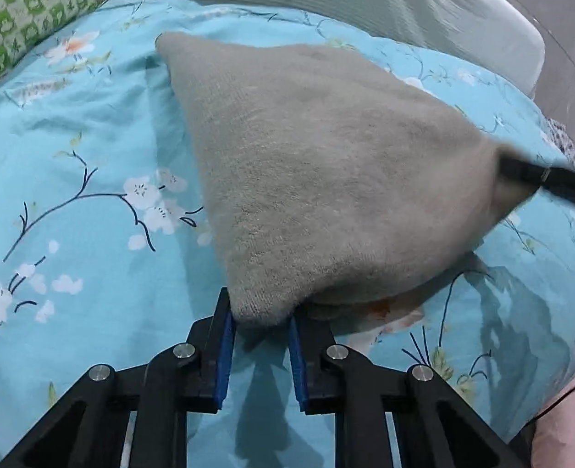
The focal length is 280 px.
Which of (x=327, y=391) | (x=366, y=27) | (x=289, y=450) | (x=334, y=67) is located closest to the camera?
(x=327, y=391)

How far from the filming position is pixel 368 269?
0.12 m

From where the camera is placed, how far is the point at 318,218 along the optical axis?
0.12 metres

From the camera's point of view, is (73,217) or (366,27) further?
(366,27)

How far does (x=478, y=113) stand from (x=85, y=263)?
61.5 cm

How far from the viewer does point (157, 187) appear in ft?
0.55

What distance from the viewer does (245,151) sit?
0.429 feet

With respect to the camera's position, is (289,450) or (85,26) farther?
(85,26)

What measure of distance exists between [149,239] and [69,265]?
5.0 centimetres

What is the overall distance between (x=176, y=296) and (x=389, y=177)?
128mm

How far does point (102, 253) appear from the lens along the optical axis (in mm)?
131

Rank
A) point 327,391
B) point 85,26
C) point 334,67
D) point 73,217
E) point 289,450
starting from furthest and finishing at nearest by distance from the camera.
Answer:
point 85,26 > point 334,67 > point 73,217 > point 289,450 > point 327,391

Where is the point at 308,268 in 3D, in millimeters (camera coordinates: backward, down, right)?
(-107, 13, 8)

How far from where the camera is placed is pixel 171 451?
4.3cm

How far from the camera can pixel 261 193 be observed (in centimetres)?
12.1

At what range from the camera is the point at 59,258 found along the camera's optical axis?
11.8cm

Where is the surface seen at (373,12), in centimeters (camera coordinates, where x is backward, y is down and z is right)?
(-44.9, -47.0, 19.8)

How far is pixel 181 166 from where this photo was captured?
0.18 metres

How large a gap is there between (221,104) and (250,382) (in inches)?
5.94

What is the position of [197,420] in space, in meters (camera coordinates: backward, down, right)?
(-0.100, 0.082, -0.037)

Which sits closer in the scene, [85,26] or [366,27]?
[85,26]

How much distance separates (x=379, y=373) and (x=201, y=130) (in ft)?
0.49

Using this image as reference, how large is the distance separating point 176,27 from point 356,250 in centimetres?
41.9
